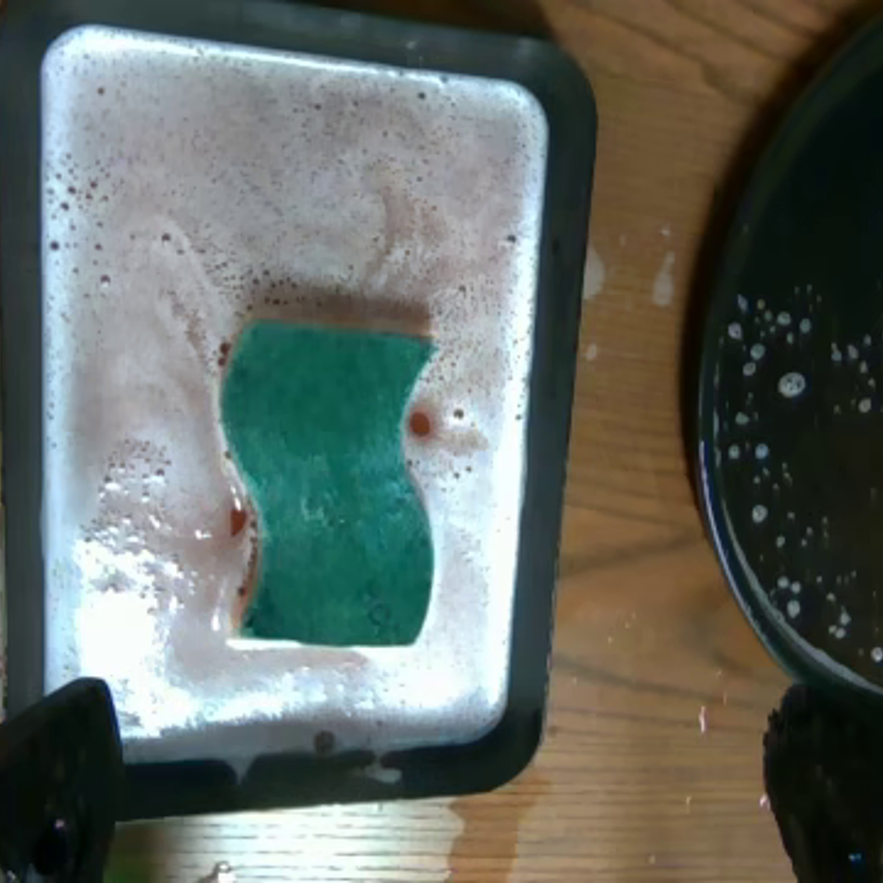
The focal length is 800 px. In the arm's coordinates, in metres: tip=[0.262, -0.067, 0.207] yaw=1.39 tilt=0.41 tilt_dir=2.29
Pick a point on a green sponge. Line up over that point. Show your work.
Green sponge: at (317, 391)
Spot straight below the gripper: (302, 466)
Error right in the picture ~ 0.005 m
Error up in the picture ~ 0.026 m
Picture right, in the arm's axes = (cos(yaw), sin(yaw)) = (cos(1.39), sin(1.39)) = (0.180, 0.984)
Picture up, in the arm's axes = (-sin(yaw), cos(yaw)) = (-0.984, 0.180)
Move = error right * picture right + error up * picture up = 0.005 * (0.180, 0.984) + 0.026 * (-0.984, 0.180) = (-0.025, 0.010) m
Target = tip + move = (0.262, -0.067) + (-0.025, 0.010) = (0.237, -0.057) m
Length of the move = sqrt((-0.025)**2 + 0.010**2) = 0.027 m
Lined up to begin with (within 0.02 m)? 0.027 >= 0.02, so no
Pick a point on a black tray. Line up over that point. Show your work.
Black tray: at (295, 781)
Spot straight below the gripper: (302, 466)
Error right in the picture ~ -0.003 m
Error up in the picture ~ -0.122 m
Picture right, in the arm's axes = (cos(yaw), sin(yaw)) = (cos(1.39), sin(1.39)) = (0.180, 0.984)
Picture up, in the arm's axes = (-sin(yaw), cos(yaw)) = (-0.984, 0.180)
Move = error right * picture right + error up * picture up = -0.003 * (0.180, 0.984) + (-0.122) * (-0.984, 0.180) = (0.120, -0.025) m
Target = tip + move = (0.262, -0.067) + (0.120, -0.025) = (0.382, -0.092) m
Length of the move = sqrt(0.120**2 + (-0.025)**2) = 0.123 m
Lined up to begin with (within 0.02 m)? 0.123 >= 0.02, so no
